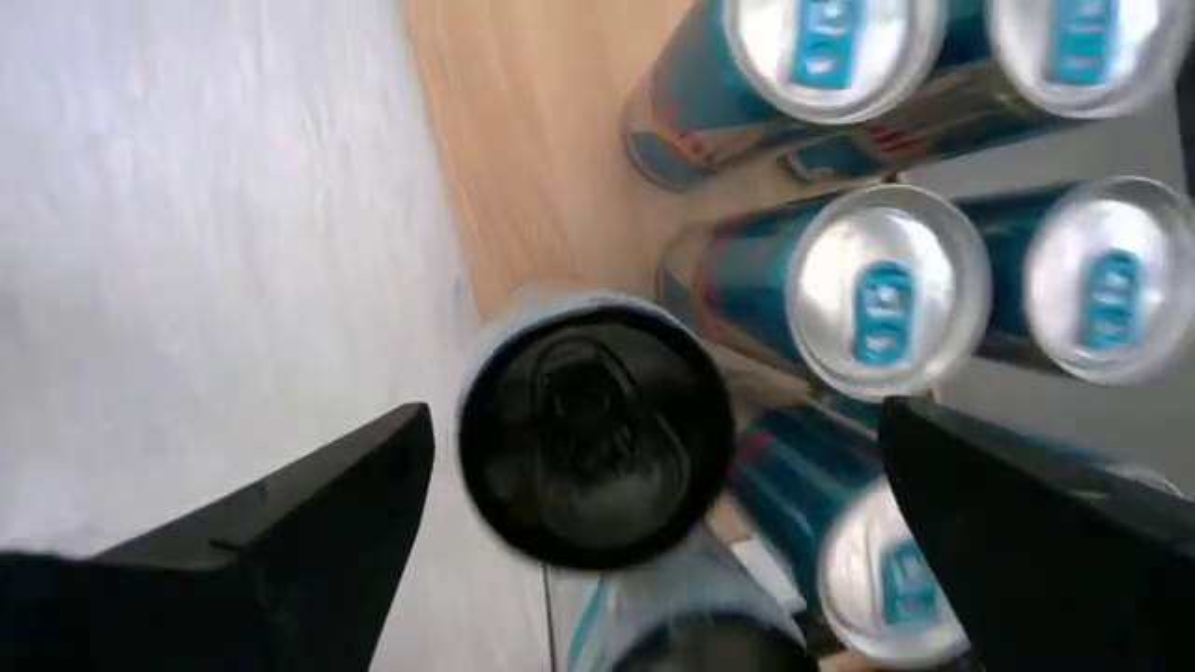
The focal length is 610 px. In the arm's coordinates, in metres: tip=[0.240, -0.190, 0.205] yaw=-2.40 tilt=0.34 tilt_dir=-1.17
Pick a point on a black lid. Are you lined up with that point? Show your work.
Black lid: pixel (596, 434)
Going straight down, the gripper lands at: (640, 425)
Error right in the picture ≈ -0.008 m
Error up in the picture ≈ -0.002 m
Picture right, in the arm's axes = (cos(yaw), sin(yaw)) = (cos(-2.40), sin(-2.40)) = (-0.737, -0.675)
Picture up, in the arm's axes = (-sin(yaw), cos(yaw)) = (0.675, -0.737)
Move = error right × picture right + error up × picture up = -0.008 × (-0.737, -0.675) + (-0.002) × (0.675, -0.737) = (0.005, 0.007) m
Goal = tip + move = (0.240, -0.190) + (0.005, 0.007) = (0.245, -0.183) m
Length of the move = √(0.005² + 0.007²) = 0.009 m
Lined up (within 0.02 m)? 0.009 < 0.02, so yes
